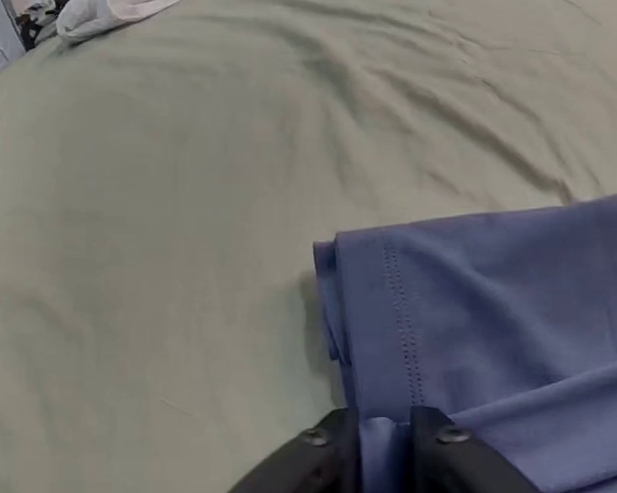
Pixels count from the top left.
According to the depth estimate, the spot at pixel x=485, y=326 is 4.8 in from the camera.
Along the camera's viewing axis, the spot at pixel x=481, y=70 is 9.3 in out.
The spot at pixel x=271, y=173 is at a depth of 8.2 in.
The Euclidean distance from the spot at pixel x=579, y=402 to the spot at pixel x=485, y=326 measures 1.8 in.
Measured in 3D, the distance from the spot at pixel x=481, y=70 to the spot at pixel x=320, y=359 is 9.2 in.
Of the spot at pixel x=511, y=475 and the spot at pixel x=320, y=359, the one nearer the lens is the spot at pixel x=511, y=475.
